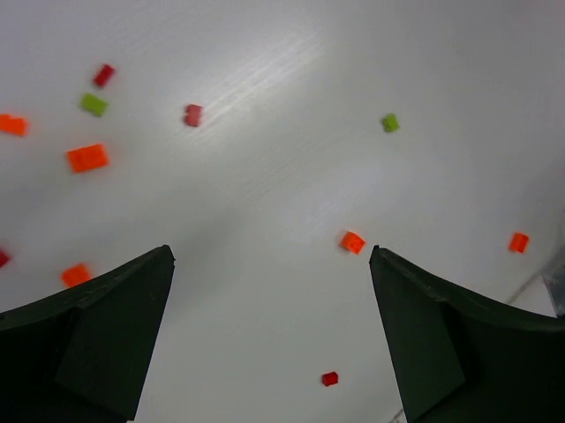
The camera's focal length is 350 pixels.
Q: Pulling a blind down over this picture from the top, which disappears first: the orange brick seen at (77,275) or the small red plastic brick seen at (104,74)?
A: the small red plastic brick
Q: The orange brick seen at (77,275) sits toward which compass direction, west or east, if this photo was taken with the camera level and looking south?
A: east
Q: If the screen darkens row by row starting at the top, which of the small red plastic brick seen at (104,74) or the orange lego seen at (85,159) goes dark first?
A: the small red plastic brick
